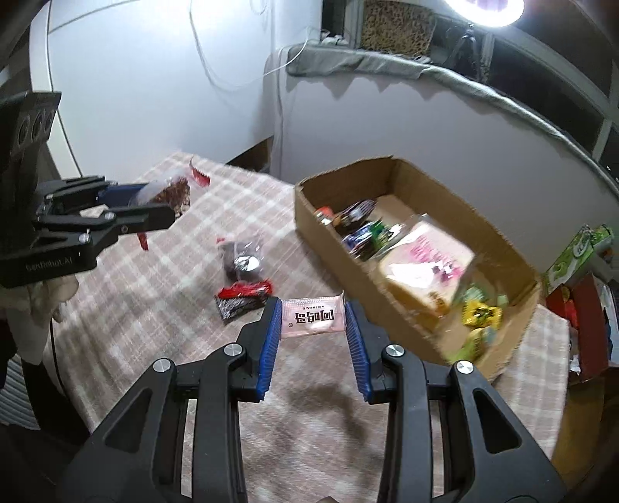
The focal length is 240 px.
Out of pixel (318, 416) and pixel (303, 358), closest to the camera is pixel (318, 416).
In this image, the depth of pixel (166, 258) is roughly 9.9 inches.
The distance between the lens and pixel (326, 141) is 27.7 inches.
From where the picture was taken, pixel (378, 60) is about 17.8 inches away.
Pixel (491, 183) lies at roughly 19.7 inches from the camera.
